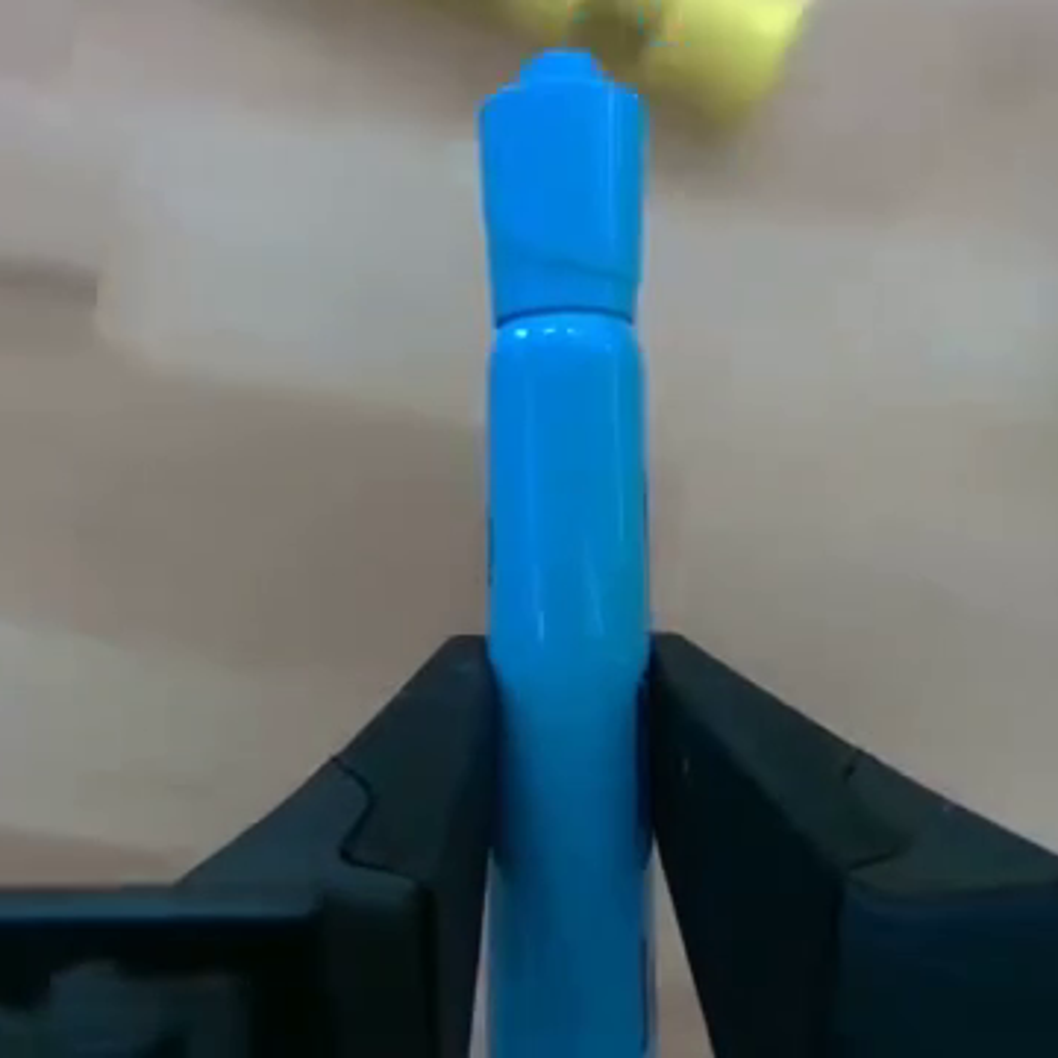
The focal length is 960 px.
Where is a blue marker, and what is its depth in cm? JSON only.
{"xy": [559, 127], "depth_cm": 9.9}
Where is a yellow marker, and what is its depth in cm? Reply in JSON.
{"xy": [695, 48], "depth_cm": 14.0}
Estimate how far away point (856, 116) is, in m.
0.15
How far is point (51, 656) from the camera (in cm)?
15.3
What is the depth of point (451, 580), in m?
0.15
